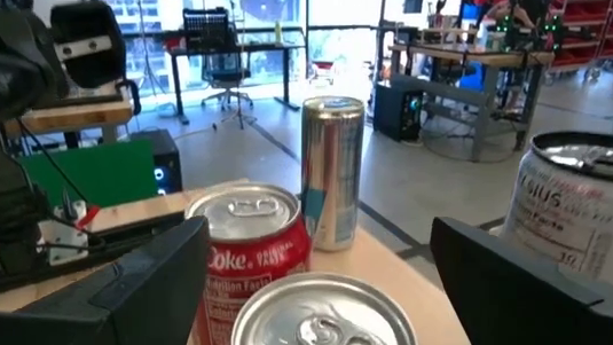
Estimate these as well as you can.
So how far away from us is point <68, 116> in this picture? Round it. Answer: 53 inches
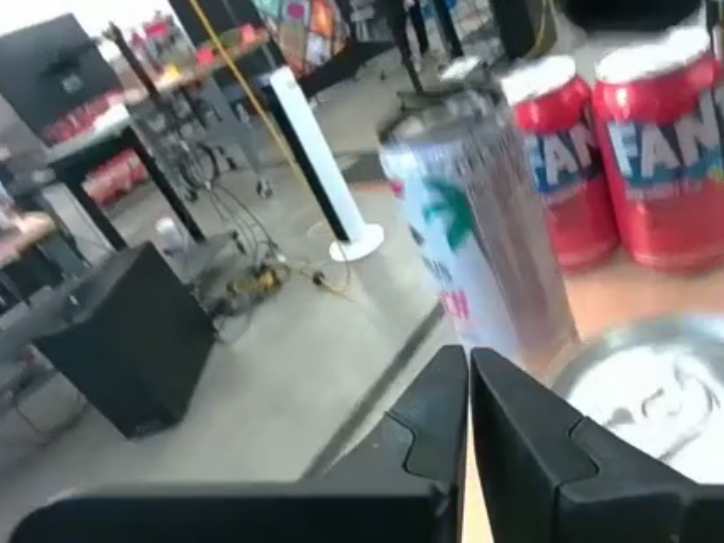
So how far away from us is point <506, 455> in this picture? Round it. Answer: 3 inches
